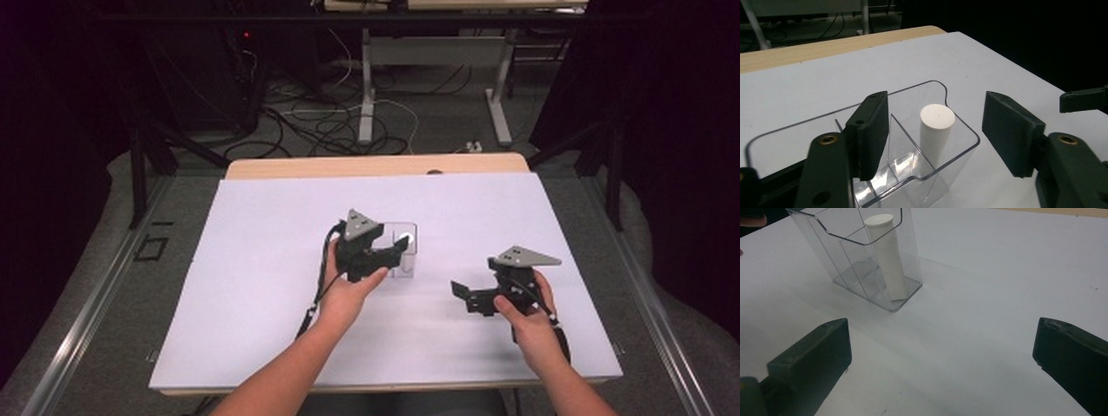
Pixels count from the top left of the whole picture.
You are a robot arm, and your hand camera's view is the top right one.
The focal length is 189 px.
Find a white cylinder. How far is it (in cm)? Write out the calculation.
Pixel: (936, 130)
Edge pixels: (921, 129), (947, 139)
Size in pixels = √((947 − 921)² + (139 − 129)²) = 28 px
Actual size ≈ 2.3 cm
Depth = focal length × actual size / size in pixels = 189 × 2.3 / 28 = 15.5 cm
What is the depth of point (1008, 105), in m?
0.090
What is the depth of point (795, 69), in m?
0.291
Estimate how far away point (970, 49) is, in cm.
45.2
